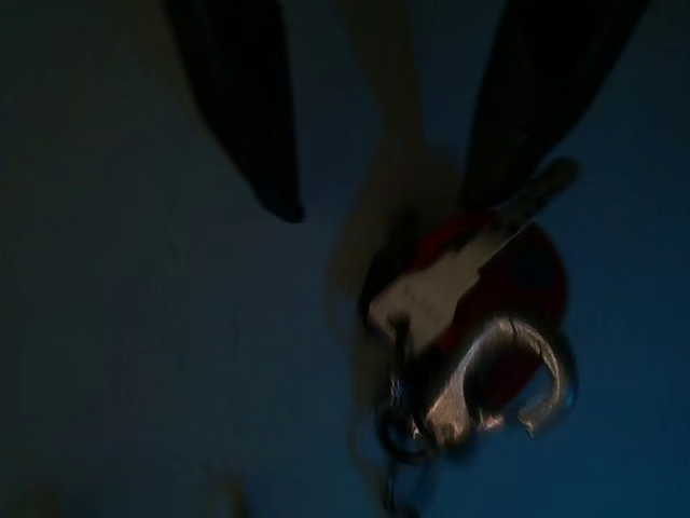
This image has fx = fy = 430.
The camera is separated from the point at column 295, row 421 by 11.1 centimetres.
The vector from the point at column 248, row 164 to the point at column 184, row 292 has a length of 4.2 centimetres.
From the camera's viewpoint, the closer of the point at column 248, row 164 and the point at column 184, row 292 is the point at column 248, row 164.
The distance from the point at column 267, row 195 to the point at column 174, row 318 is 4.3 centimetres.
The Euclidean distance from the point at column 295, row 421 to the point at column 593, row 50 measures 10.1 centimetres.
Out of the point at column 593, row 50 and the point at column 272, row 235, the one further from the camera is the point at column 272, row 235.
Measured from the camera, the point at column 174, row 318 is 10.5 centimetres away.
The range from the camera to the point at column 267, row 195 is 8.6 centimetres.
